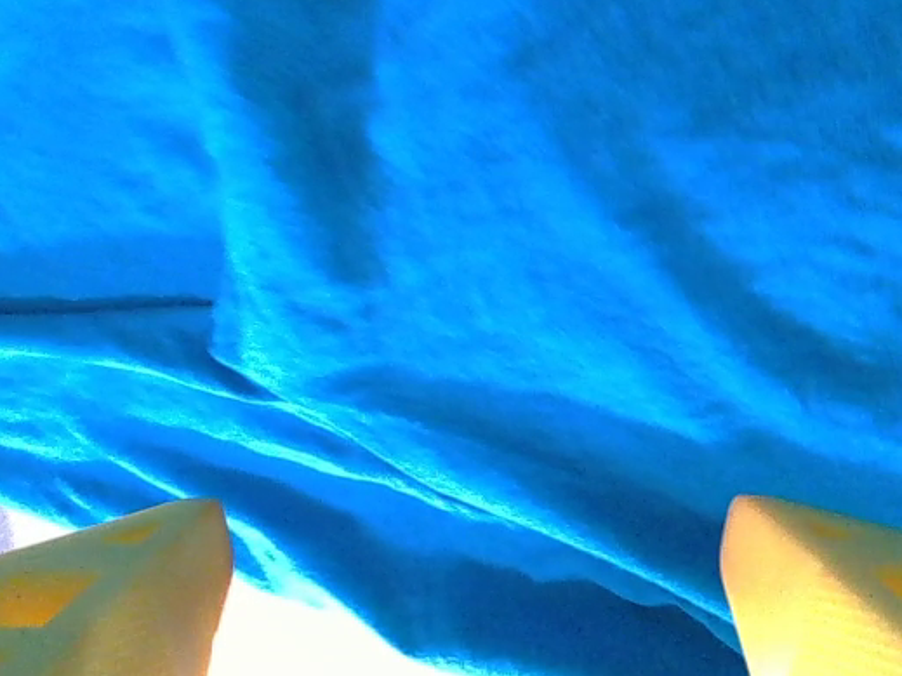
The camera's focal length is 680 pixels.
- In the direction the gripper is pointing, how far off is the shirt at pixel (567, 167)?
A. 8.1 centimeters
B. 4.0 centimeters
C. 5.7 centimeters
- C
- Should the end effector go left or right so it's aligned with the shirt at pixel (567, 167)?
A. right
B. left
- A
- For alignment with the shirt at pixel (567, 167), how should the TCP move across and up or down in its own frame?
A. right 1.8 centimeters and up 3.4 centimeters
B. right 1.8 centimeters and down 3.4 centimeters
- A
